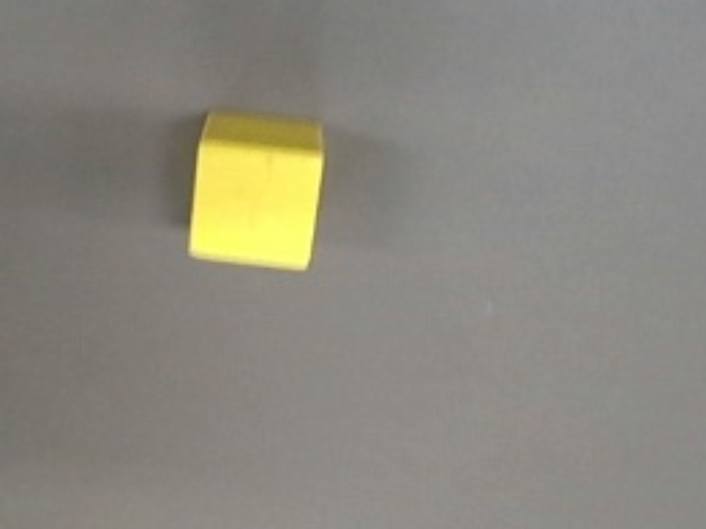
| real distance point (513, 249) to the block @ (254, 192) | 13 centimetres |
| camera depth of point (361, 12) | 44 centimetres |
